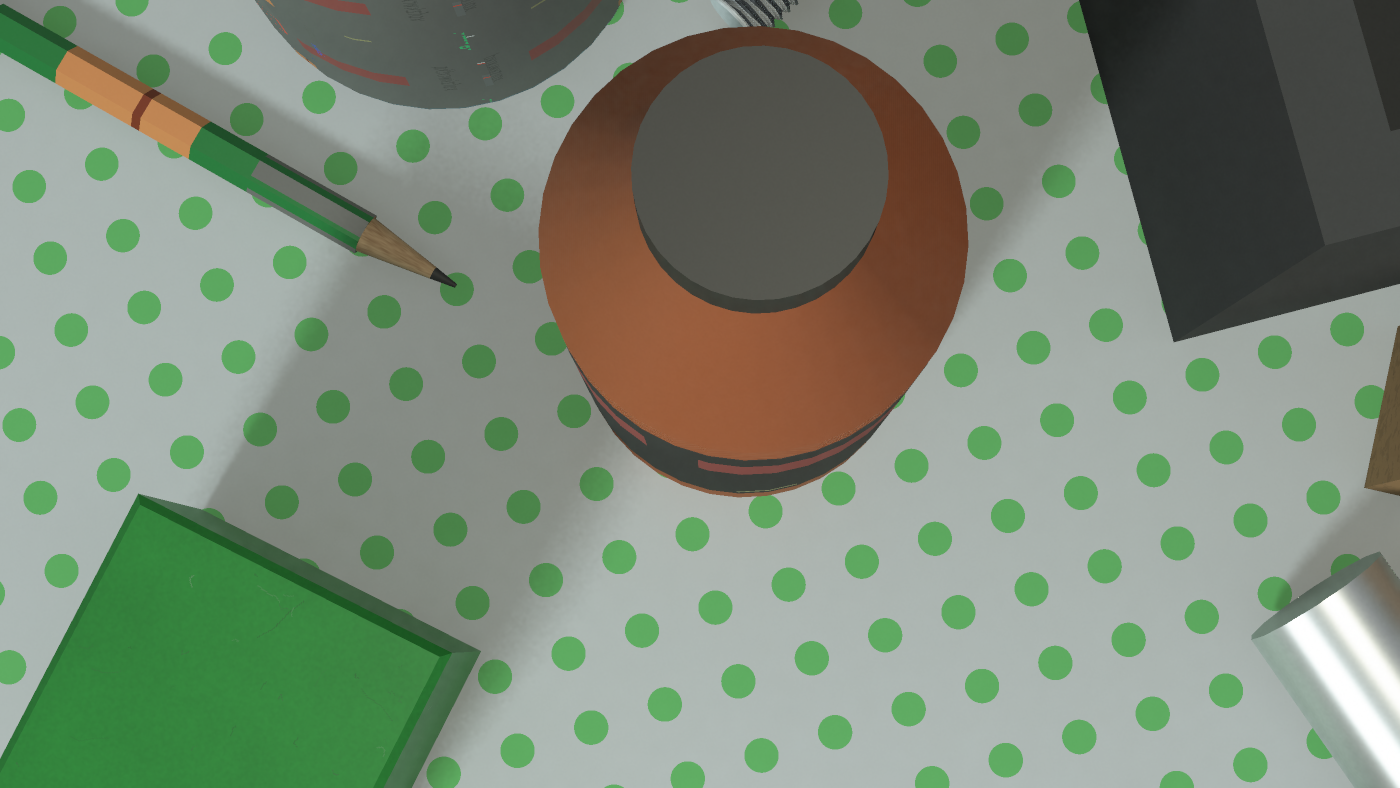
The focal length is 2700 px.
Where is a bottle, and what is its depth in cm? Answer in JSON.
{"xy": [751, 255], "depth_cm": 31.3}
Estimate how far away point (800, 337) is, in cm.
33.9
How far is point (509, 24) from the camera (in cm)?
43.2
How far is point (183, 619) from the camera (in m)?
0.42
